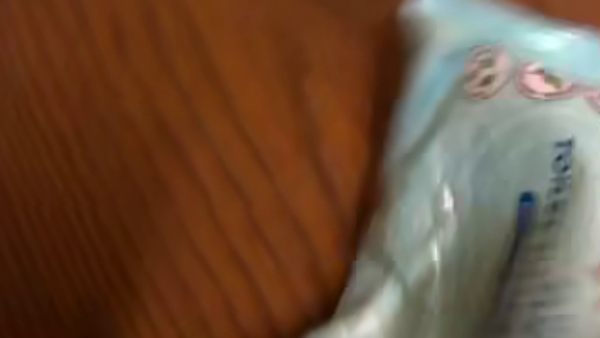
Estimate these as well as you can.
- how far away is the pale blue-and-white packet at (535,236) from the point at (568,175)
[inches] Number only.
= 0.7
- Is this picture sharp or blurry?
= It's quite blurry, with the printing smeared and hard to read.
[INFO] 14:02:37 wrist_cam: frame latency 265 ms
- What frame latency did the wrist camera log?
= The log gives a frame latency of 265 ms.
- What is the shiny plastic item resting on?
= It appears to be resting on a reddish-brown surface with a wood-like grain.
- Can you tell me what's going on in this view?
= A shiny, pale plastic packet with pink designs and dark blue lettering fills much of the right side. The rest of the view is a reddish-brown surface with dark wood-like grain. Everything looks smeared and out of focus.
